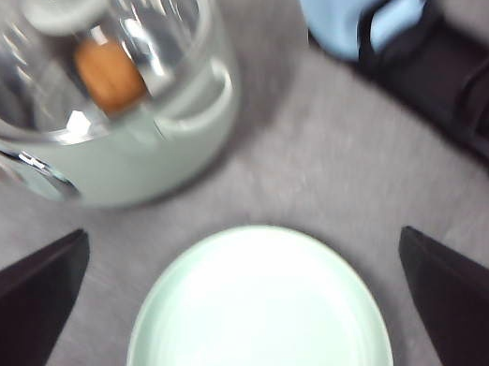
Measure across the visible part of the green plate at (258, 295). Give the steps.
Actual span ~ 17.9 cm
Opposite edges: (148, 296), (371, 296)
Span in pixels = 371 - 148 = 223 px
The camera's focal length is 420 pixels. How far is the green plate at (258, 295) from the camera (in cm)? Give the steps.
Depth = focal length * actual span / span in pixels = 420 * 17.9 / 223 = 33.7 cm
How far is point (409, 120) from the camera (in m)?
0.435
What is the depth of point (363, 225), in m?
0.385
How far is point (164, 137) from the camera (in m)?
0.342
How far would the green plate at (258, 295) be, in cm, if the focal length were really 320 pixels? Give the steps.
Depth = focal length * actual span / span in pixels = 320 * 17.9 / 223 = 25.7 cm
